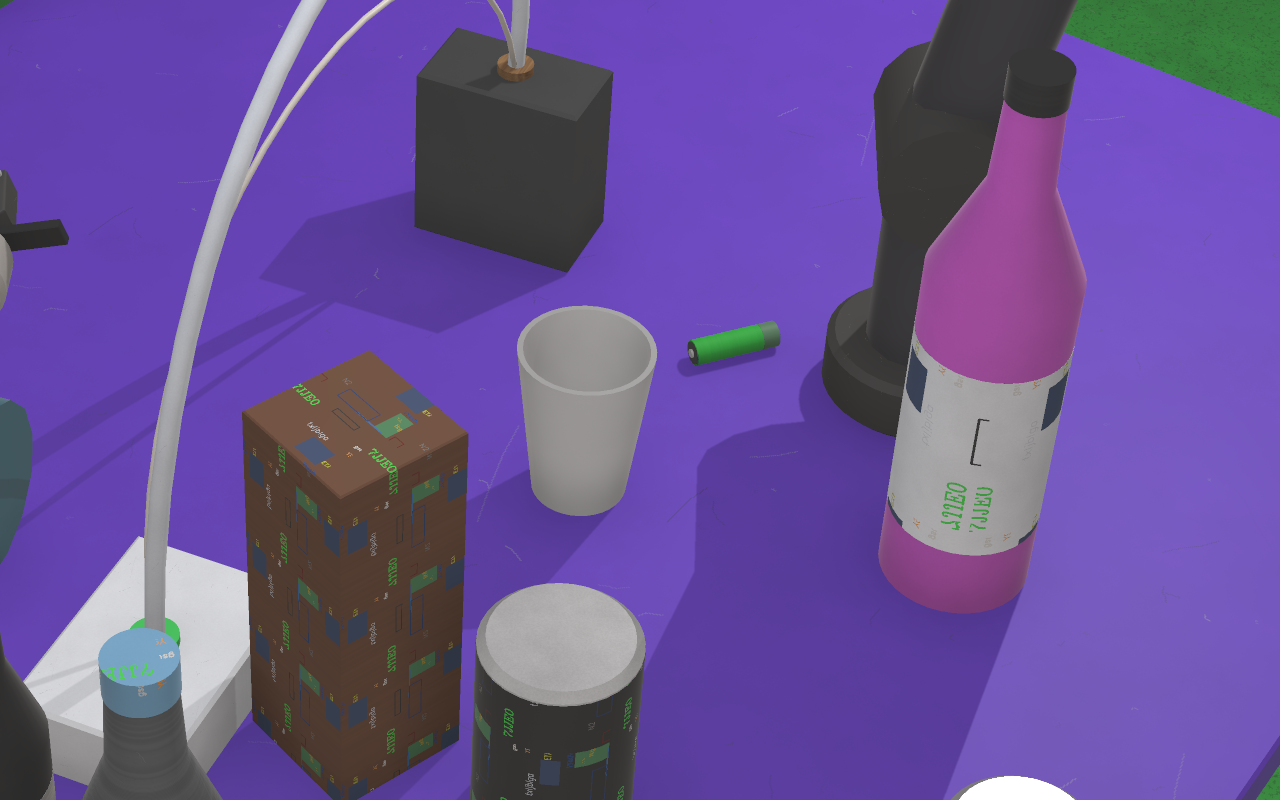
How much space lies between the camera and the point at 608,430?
4.777 ft

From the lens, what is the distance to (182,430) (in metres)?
1.531

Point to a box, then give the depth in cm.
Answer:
(355, 574), 125.2 cm

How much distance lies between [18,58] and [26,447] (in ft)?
1.378

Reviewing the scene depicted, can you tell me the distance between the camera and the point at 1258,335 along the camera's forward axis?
1647mm

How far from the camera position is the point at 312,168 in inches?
67.32

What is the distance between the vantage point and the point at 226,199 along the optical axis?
1.267 metres

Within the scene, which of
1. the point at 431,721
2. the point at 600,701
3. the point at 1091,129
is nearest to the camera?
the point at 600,701

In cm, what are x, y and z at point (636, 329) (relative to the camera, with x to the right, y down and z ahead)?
(-0.2, -3.5, 147.7)

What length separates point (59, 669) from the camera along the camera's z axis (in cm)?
134.2

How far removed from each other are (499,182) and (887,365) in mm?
243

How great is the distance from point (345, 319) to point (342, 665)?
0.364 m

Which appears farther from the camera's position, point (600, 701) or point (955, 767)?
point (955, 767)

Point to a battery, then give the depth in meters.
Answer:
[733,343], 1.594 meters

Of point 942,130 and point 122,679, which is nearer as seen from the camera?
point 122,679

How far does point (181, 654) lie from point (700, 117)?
56.5 cm

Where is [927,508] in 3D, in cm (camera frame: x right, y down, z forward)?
(13.9, 5.3, 142.8)

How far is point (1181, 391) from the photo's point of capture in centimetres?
160.5

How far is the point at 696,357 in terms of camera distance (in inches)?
62.56
